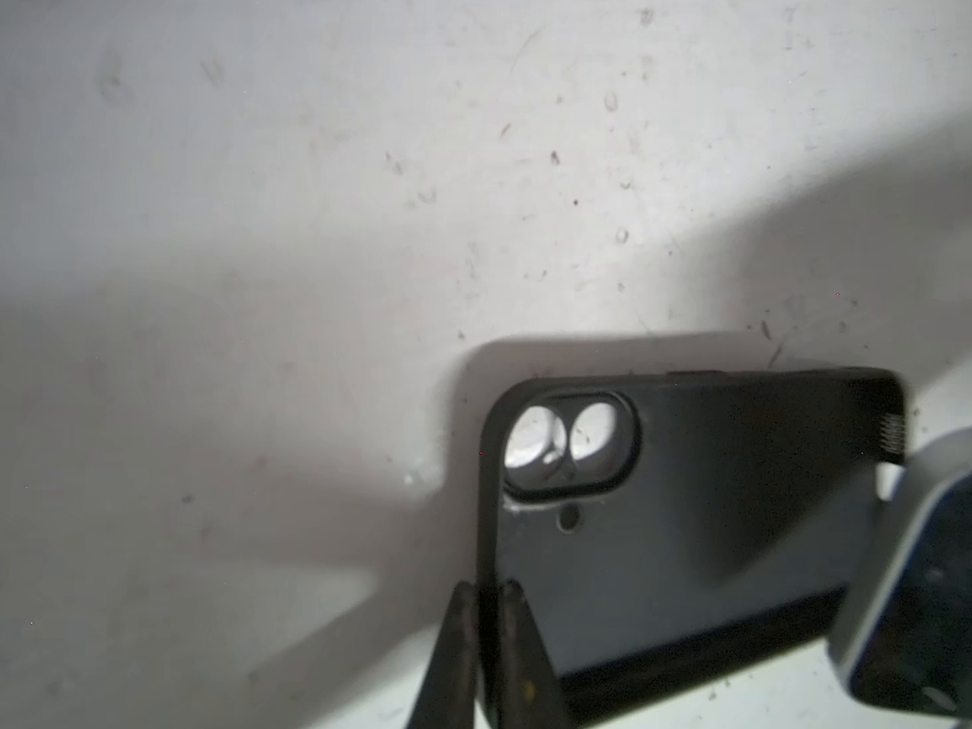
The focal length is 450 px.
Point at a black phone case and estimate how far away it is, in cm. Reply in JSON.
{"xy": [698, 558], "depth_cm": 12.6}
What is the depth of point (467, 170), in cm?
9.1
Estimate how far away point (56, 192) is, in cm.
6.7
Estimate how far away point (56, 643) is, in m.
0.074
